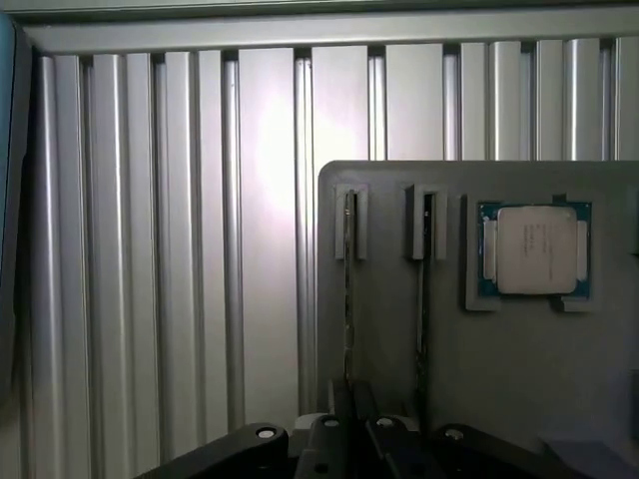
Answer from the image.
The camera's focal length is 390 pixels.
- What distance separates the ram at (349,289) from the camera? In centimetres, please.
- 19.8 cm.
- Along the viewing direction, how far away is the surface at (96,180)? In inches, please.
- 8.6 in.
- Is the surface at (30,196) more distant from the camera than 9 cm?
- Yes.
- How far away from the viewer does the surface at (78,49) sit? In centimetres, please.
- 21.5 cm.
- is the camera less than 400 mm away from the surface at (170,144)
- Yes.
